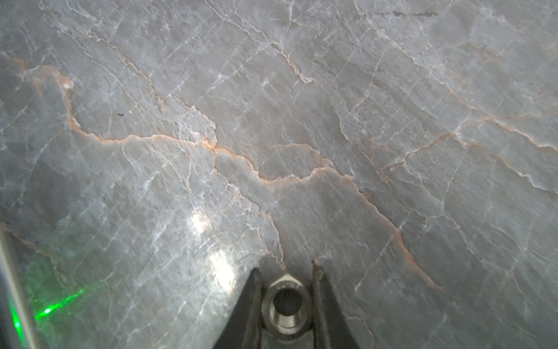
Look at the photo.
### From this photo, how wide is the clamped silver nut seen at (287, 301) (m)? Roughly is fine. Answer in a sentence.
The real width of the clamped silver nut seen at (287, 301) is roughly 0.02 meters.

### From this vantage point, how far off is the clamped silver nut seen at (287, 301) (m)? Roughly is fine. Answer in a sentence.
From the viewpoint of this photo, the clamped silver nut seen at (287, 301) is 0.09 meters away.

